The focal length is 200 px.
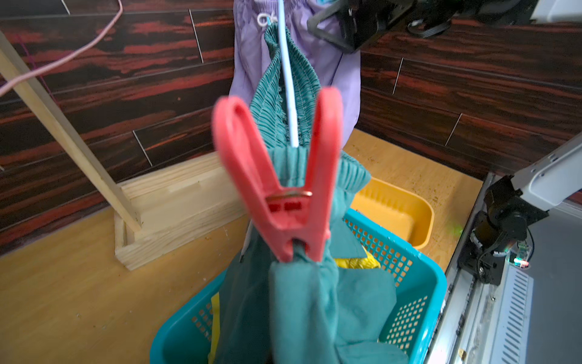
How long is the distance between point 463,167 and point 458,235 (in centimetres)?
30.9

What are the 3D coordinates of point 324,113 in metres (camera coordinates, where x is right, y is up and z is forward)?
(0.006, 0.016, 0.050)

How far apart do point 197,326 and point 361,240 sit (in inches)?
14.06

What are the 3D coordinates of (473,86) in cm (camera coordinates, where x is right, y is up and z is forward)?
(49.8, 26.1, 58.0)

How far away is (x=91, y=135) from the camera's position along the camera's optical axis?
1.545 ft

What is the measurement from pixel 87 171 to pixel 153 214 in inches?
6.64

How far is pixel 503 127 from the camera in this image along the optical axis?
0.573 metres

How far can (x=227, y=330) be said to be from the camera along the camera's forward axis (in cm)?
9.0

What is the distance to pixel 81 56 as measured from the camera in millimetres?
408

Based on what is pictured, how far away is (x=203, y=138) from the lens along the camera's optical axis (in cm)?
67.5

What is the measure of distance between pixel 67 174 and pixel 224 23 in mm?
523

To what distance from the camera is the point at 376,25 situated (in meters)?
0.265

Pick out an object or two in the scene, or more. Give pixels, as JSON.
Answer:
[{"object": "red pin", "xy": [289, 217]}]

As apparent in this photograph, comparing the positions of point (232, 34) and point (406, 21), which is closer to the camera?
point (406, 21)

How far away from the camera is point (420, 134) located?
733 millimetres

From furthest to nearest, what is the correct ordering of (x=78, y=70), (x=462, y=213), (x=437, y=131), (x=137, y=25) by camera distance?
1. (x=437, y=131)
2. (x=462, y=213)
3. (x=137, y=25)
4. (x=78, y=70)

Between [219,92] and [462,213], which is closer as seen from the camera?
[462,213]

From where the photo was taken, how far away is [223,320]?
0.095 m
